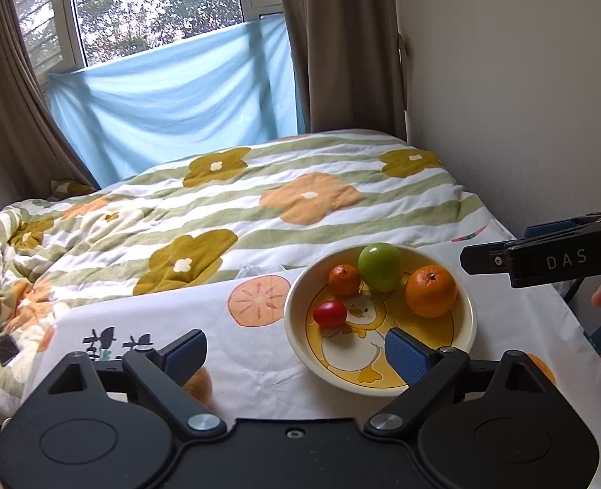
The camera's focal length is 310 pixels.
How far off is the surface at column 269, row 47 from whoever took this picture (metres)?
about 1.305 metres

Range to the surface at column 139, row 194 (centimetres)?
about 109.9 centimetres

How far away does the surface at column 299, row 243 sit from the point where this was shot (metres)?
about 0.743 metres

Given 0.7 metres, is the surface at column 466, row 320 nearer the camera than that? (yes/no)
yes

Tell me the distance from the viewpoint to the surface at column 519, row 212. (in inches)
about 31.7 inches

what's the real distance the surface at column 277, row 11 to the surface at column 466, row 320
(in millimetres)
about 1551 millimetres

